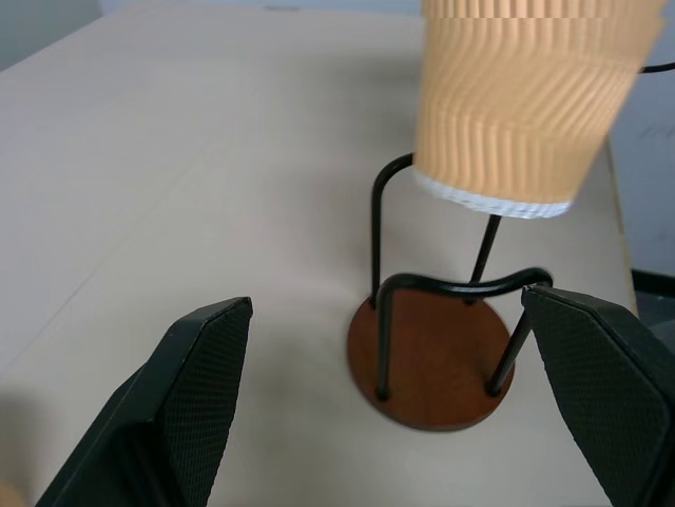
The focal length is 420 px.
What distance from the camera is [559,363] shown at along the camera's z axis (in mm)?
88

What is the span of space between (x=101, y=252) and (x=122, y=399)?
290mm

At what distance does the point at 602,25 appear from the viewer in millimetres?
116

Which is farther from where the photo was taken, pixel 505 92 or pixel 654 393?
pixel 505 92

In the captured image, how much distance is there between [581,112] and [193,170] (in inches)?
12.61

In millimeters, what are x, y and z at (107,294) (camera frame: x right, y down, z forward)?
(-161, 27, 289)

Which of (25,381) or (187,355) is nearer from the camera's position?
(187,355)

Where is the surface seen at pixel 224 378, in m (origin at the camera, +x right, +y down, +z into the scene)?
(-0.023, 0.025, 0.084)

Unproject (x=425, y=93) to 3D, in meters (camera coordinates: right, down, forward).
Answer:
(0.031, -0.057, 0.147)

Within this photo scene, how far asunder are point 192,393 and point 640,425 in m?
0.071

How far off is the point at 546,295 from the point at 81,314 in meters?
0.290

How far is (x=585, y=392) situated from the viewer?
77mm

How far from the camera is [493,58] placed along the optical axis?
125mm

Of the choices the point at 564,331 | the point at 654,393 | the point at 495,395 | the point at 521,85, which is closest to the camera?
the point at 654,393

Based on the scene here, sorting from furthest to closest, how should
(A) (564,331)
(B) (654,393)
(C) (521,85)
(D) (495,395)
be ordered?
(D) (495,395)
(C) (521,85)
(A) (564,331)
(B) (654,393)

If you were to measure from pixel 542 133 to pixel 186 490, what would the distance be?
13.4 cm

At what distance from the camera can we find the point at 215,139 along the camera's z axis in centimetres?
40.2

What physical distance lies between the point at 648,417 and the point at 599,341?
0.048ft

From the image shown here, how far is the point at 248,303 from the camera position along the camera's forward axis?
0.104m

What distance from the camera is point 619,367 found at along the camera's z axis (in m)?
0.067

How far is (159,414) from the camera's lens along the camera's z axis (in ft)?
0.197

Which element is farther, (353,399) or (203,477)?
(353,399)

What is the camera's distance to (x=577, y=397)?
8.0cm
